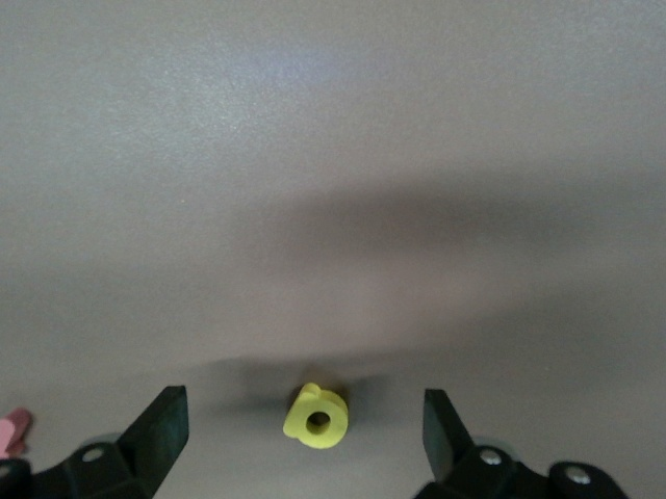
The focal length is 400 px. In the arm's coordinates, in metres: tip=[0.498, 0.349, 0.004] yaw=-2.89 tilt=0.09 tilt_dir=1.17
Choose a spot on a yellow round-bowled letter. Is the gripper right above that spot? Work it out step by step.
Yellow round-bowled letter: pixel (314, 419)
Spot straight below the gripper: (310, 390)
Offset right in the picture ≈ 0.001 m
Offset up in the picture ≈ -0.018 m
Picture right, in the arm's axes = (cos(yaw), sin(yaw)) = (cos(-2.89), sin(-2.89)) = (-0.969, -0.249)
Picture up, in the arm's axes = (-sin(yaw), cos(yaw)) = (0.249, -0.969)
Move = offset right · picture right + offset up · picture up = 0.001 · (-0.969, -0.249) + (-0.018) · (0.249, -0.969) = (-0.005, 0.017) m
Target = tip + move = (0.498, 0.349) + (-0.005, 0.017) = (0.493, 0.366) m
Distance to move = √((-0.005)² + 0.017²) = 0.018 m
Lined up (within 0.02 m)? 0.018 < 0.02, so yes
